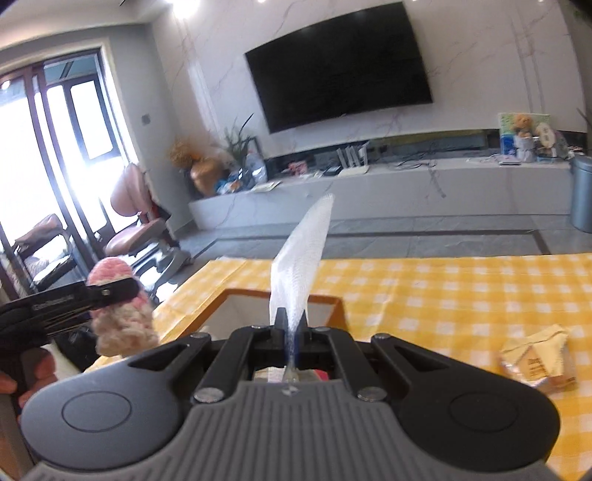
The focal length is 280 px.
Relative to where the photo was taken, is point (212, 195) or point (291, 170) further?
point (212, 195)

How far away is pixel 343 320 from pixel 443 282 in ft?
0.815

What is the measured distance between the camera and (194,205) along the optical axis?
247.3 centimetres

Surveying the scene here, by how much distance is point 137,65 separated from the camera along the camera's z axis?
1.968 meters

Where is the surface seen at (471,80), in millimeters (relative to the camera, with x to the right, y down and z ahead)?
(1081, -1012, 1177)

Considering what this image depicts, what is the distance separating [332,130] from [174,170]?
1603mm

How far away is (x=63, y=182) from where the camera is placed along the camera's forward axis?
68.13 inches

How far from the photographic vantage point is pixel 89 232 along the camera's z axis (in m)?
1.951

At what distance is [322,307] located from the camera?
1.215 feet

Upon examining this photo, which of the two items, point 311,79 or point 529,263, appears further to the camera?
point 311,79

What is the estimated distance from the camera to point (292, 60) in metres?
1.539

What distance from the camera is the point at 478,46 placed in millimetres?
1026

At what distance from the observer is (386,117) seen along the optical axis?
158.0 cm

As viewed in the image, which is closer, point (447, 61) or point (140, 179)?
point (447, 61)

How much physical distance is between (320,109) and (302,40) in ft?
1.647

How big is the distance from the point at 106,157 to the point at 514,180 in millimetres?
4026

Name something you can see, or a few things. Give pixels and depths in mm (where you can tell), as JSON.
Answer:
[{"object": "white mesh cloth", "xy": [300, 259]}, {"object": "small crumpled yellow packet", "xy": [537, 363]}, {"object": "black television", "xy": [339, 67], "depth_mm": 1446}, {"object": "pinkish chair", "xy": [131, 192], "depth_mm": 1641}, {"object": "long pale cabinet", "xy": [407, 185], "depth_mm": 1519}, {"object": "yellow-and-white checked tablecloth", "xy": [463, 296], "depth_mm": 418}]

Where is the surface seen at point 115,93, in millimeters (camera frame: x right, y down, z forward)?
(-1615, -1422, 1866)
